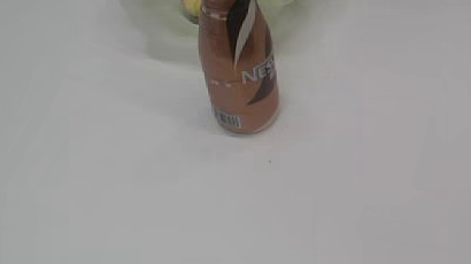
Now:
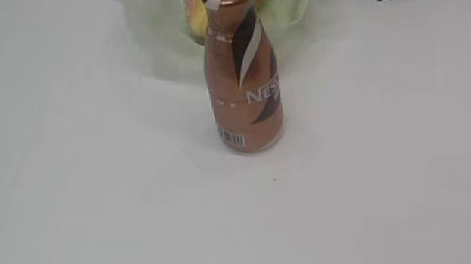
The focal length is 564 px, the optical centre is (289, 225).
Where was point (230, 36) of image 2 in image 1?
[224, 13]
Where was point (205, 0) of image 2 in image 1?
out of view
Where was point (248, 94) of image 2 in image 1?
[243, 74]
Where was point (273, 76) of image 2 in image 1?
[269, 55]
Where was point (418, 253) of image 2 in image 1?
[415, 235]
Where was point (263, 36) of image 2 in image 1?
[258, 14]
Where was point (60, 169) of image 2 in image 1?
[53, 150]
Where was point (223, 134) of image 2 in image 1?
[218, 115]
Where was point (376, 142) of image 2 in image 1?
[373, 124]
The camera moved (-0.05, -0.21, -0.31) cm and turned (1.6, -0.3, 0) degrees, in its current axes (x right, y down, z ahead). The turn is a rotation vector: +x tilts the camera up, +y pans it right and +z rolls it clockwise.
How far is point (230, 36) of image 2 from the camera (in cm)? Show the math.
Match in image 1: (224, 13)
Lens distortion: small
With the camera's turn undone = (224, 13) rotated by (-1.6, 0.3, 0) degrees = (228, 31)
Shift in y = 31 - 36 = -5 px, too small to triangulate
Depth by eye ≈ 40.2 cm
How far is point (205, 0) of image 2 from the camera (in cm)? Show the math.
Match in image 1: out of view, so can't triangulate
Depth by eye ≈ 39.0 cm
